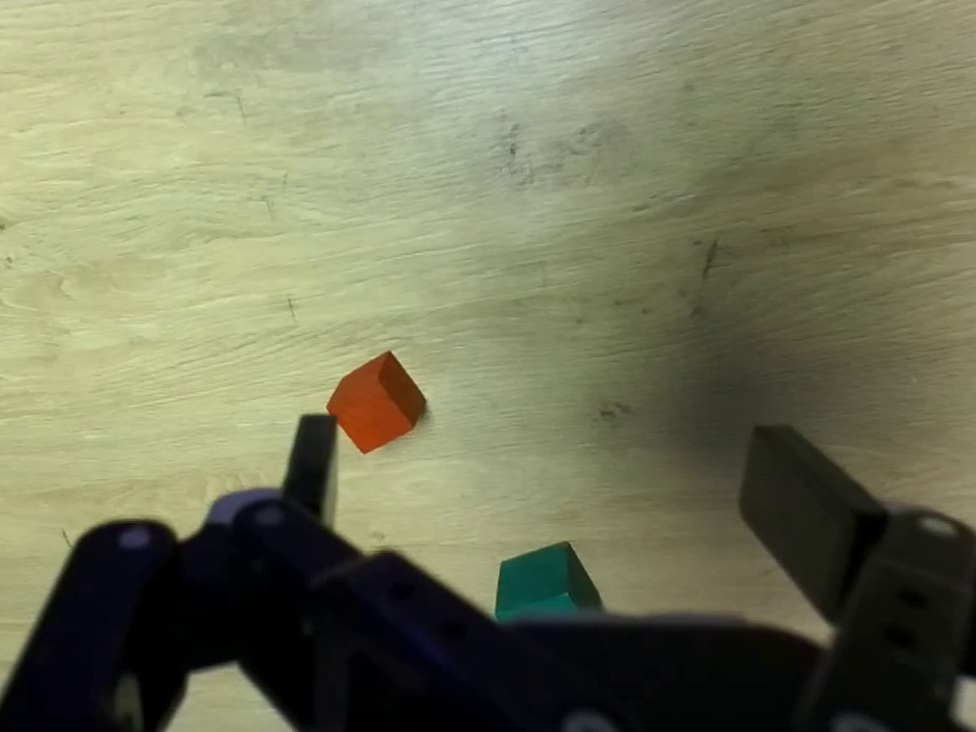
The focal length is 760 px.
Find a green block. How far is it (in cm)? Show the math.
Position in the image: (547, 580)
Edge pixels: (497, 585), (589, 577)
Apparent size = √((589 - 497)² + (585 - 577)²) = 92 px
Real size ≈ 6.0 cm
Distance from the camera = focal length · real size / apparent size = 760 · 6.0 / 92 = 49.6 cm
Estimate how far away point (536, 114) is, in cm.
39.1
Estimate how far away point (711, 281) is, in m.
0.411
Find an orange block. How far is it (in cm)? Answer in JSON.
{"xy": [373, 403], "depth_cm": 44.3}
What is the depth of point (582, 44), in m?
0.371
